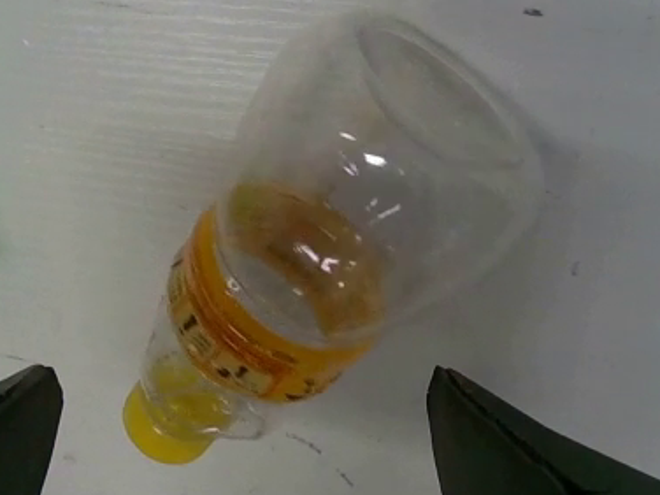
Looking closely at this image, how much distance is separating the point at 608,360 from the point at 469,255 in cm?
5.7

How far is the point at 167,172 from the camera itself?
0.678ft

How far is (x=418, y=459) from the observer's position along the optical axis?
0.249 m

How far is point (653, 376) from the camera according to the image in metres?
0.220

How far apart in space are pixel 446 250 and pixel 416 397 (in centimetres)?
5.8

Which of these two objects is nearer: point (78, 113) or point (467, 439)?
point (467, 439)

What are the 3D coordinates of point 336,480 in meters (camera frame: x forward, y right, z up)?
(0.259, 0.002, -0.090)

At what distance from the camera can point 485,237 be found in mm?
205

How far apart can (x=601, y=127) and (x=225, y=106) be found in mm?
100

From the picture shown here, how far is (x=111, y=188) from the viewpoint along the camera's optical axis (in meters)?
0.212

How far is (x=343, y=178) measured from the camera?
200mm

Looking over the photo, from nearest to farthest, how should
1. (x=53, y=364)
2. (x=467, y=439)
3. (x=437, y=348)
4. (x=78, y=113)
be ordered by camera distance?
(x=467, y=439) → (x=78, y=113) → (x=437, y=348) → (x=53, y=364)

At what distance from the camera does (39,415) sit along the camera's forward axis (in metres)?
0.130

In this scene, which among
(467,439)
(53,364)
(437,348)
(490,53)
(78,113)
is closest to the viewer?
(467,439)

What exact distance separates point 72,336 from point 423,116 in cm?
14.6

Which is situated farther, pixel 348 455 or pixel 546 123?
pixel 348 455

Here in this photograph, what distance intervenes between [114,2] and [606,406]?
0.193 metres

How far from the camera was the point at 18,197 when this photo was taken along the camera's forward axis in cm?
21.7

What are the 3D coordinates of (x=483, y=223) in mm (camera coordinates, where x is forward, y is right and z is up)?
(202, 44, 6)

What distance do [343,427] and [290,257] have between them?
0.094 m

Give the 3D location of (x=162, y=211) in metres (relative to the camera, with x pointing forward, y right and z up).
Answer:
(0.213, -0.053, 0.011)

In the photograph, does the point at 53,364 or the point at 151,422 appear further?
the point at 53,364

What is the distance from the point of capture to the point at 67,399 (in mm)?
257
